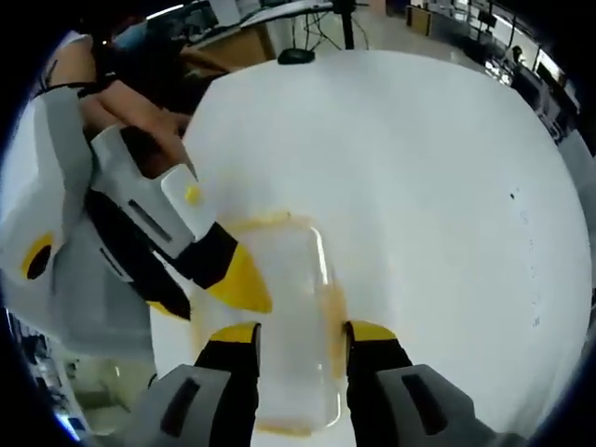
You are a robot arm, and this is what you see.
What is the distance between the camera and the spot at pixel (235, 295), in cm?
8.8 cm.

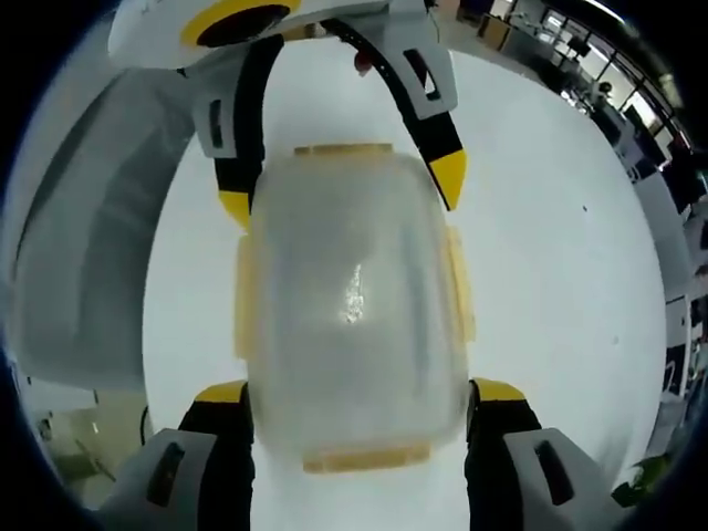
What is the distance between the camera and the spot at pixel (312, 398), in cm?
10.0 cm.

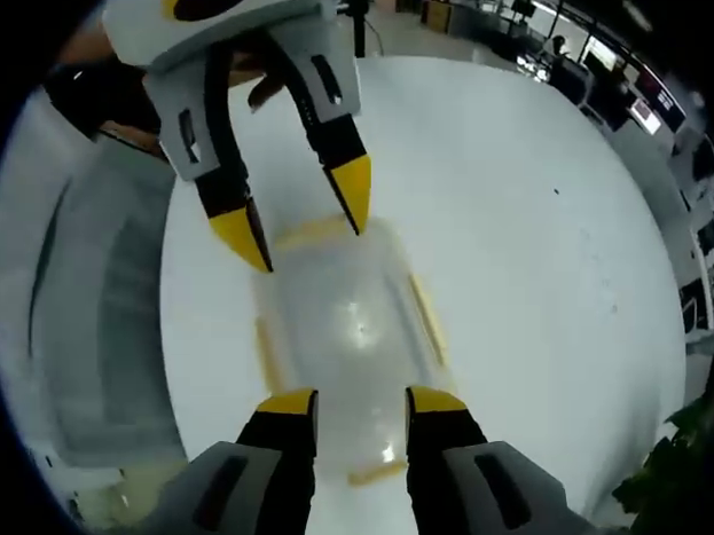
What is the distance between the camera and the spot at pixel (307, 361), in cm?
20.4 cm.

